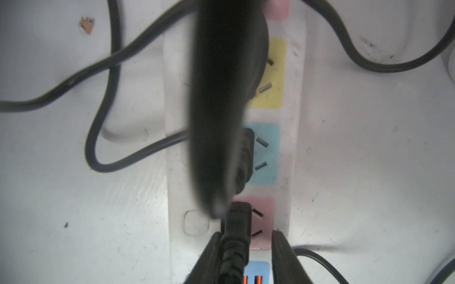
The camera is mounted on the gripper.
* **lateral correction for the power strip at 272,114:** right
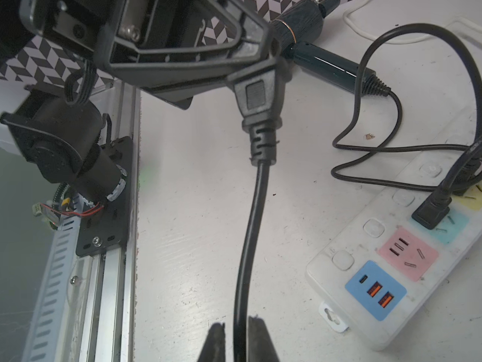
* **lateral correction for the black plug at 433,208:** right
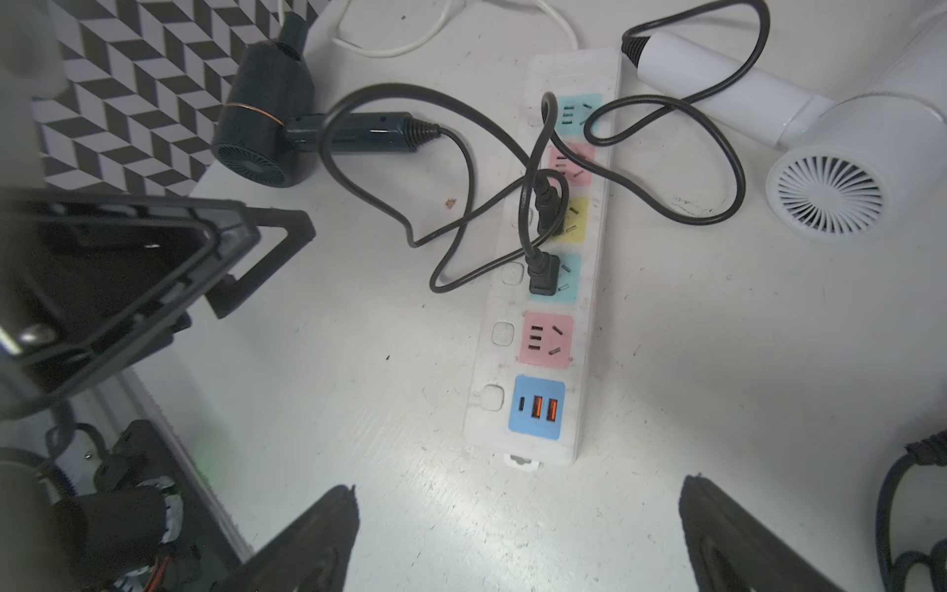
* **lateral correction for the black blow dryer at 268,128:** left
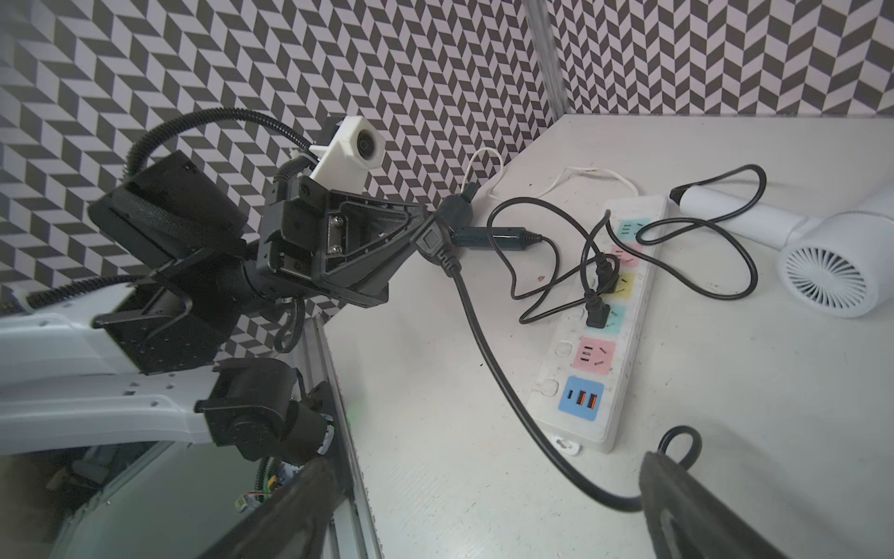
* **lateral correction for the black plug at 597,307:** right
